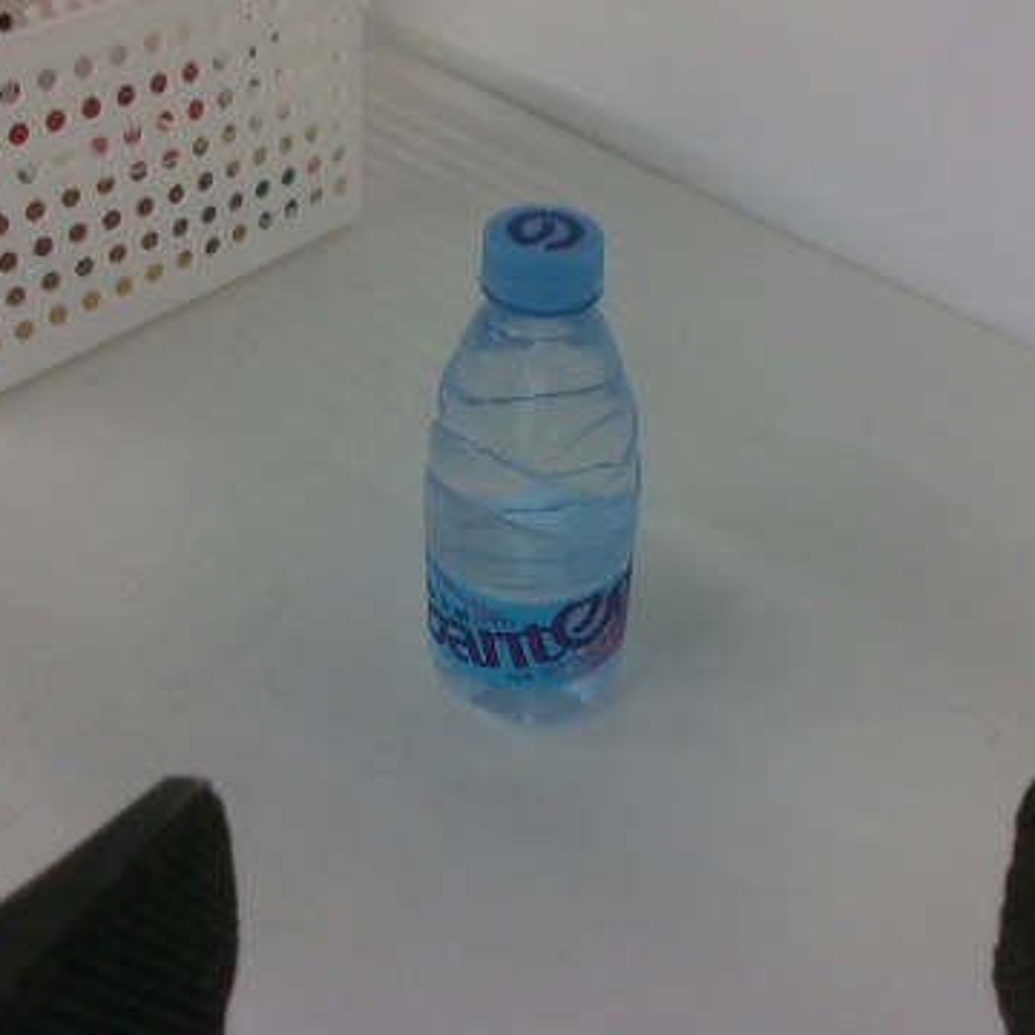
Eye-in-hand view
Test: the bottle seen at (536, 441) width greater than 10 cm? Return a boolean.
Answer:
false
